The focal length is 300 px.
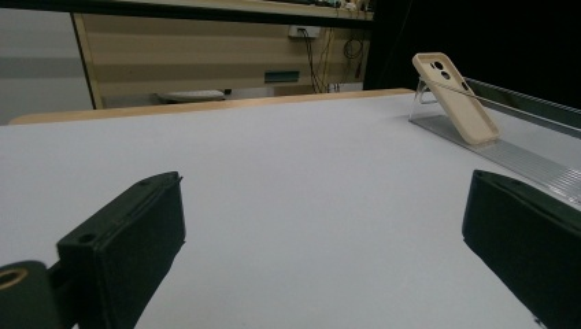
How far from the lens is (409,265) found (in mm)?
217

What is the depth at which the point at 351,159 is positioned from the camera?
1.163 feet

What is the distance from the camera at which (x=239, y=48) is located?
145.4 cm

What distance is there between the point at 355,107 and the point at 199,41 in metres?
1.08

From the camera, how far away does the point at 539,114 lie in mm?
405

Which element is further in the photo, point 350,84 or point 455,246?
point 350,84

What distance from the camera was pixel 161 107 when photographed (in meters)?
0.49

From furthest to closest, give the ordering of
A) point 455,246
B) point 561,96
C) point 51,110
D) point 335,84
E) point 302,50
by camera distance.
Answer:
point 335,84, point 302,50, point 51,110, point 561,96, point 455,246

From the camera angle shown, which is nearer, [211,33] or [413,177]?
[413,177]

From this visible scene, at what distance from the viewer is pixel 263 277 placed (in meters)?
0.20

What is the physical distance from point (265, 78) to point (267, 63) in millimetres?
80

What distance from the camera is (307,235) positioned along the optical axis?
0.767ft

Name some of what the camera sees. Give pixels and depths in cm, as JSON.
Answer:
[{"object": "case", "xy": [455, 99], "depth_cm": 44.2}, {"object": "tray", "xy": [521, 161], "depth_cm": 39.7}]

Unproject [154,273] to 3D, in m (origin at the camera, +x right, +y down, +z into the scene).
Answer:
(-0.034, 0.027, 0.074)

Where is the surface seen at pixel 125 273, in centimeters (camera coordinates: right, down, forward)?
(-3.5, 2.3, 6.3)

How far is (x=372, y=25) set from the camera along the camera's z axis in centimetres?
146.0

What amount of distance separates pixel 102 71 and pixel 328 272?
55.14 inches

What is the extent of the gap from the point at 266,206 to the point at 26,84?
134.2cm
